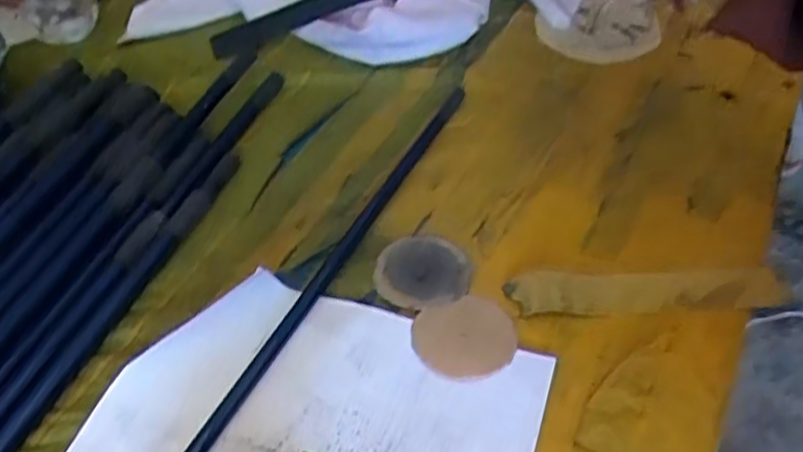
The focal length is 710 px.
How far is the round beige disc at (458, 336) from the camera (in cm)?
41.2
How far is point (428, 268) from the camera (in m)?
0.45
